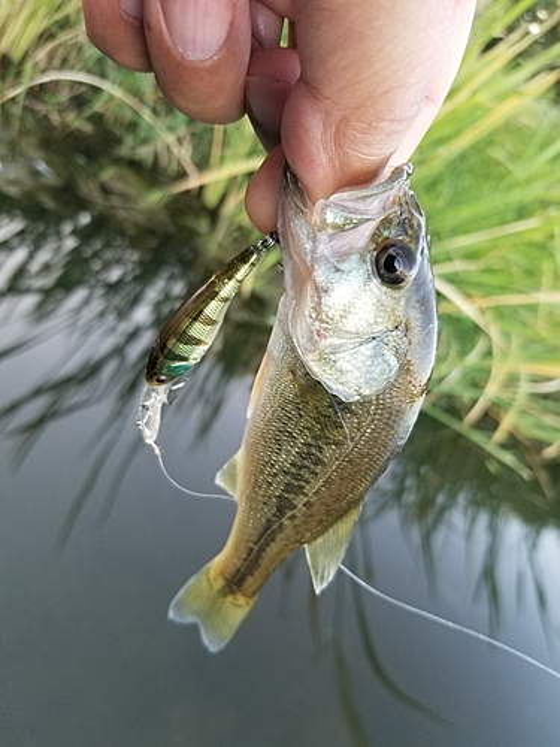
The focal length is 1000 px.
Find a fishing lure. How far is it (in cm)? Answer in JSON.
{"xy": [193, 336], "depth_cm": 24.2}
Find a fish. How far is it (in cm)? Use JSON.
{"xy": [326, 393], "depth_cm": 26.6}
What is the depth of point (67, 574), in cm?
33.6
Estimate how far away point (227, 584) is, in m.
0.300
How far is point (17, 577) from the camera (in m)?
0.327
